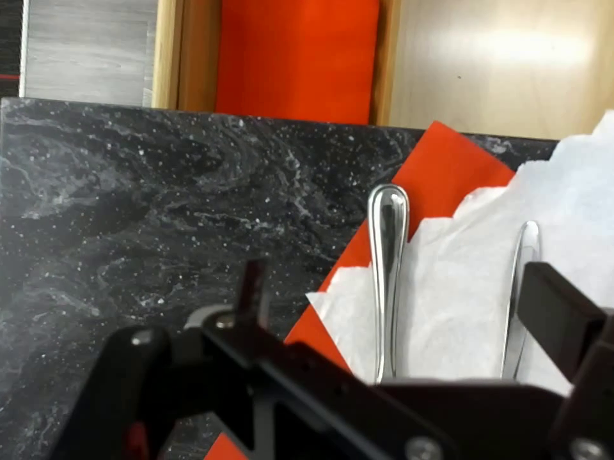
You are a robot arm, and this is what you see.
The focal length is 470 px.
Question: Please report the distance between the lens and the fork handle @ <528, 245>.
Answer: 24.2 centimeters

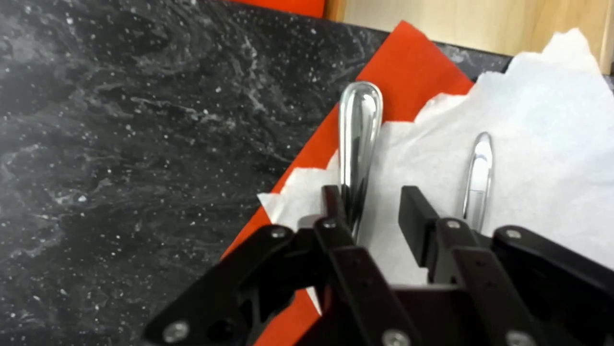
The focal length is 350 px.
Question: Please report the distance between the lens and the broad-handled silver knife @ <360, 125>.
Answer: 16.9 centimeters

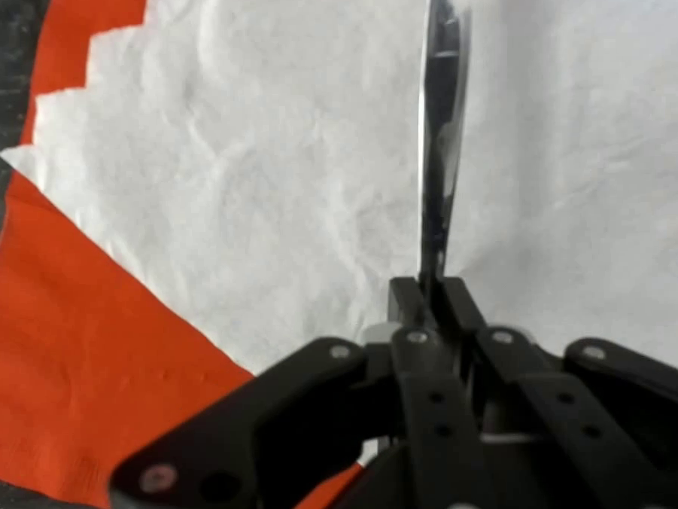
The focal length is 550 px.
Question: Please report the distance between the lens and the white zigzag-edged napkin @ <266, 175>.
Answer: 17.6 centimeters

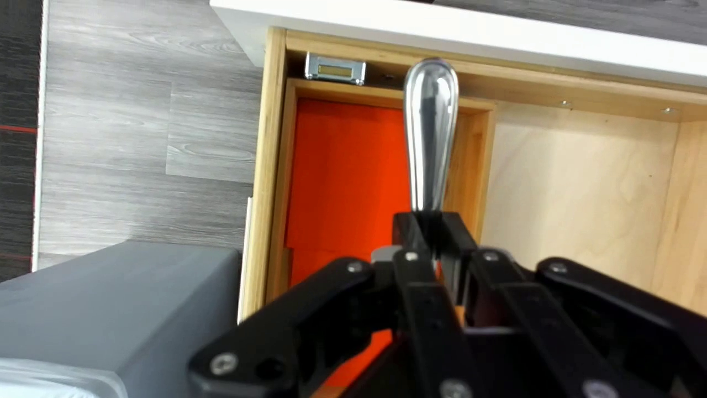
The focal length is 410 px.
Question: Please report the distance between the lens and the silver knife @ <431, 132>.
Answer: 15.9 centimeters

